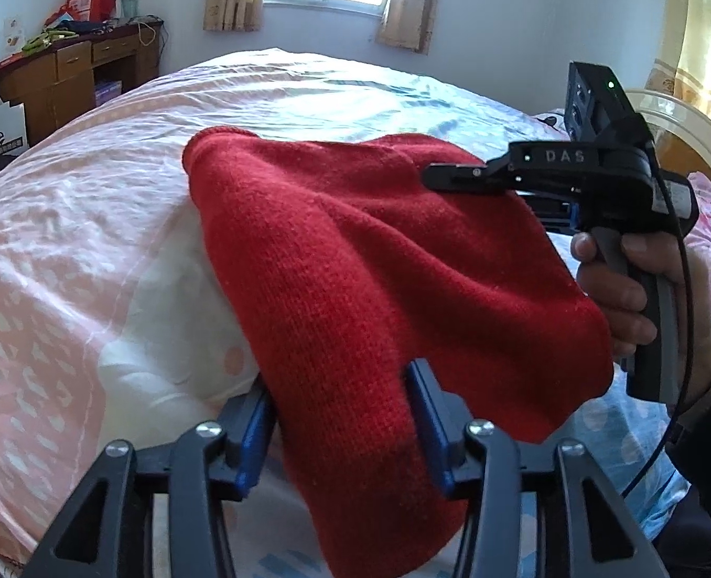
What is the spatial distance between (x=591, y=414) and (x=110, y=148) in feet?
1.623

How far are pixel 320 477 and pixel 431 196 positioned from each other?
15.3 centimetres

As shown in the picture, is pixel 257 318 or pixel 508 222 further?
pixel 508 222

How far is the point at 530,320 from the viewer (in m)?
0.129

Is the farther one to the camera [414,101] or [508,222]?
[414,101]

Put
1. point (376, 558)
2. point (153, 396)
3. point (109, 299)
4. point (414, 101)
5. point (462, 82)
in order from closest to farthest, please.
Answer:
point (376, 558), point (153, 396), point (109, 299), point (414, 101), point (462, 82)

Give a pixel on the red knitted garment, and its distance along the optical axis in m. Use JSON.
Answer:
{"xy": [351, 285], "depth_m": 0.111}

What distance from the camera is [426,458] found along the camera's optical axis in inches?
3.19

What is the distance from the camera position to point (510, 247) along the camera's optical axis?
0.528 feet

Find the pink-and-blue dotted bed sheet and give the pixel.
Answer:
(63, 254)

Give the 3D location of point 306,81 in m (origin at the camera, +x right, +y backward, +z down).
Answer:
(-0.106, -0.613, -0.470)

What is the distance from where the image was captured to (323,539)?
0.280 feet

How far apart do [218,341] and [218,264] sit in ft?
0.145

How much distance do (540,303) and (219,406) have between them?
0.520ft

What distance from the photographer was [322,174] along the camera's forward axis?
172mm

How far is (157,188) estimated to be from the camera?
215mm

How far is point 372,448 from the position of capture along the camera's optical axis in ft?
0.282

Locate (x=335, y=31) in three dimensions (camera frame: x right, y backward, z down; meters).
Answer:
(-0.111, -1.639, -1.718)

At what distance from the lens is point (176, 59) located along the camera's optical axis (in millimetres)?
1592
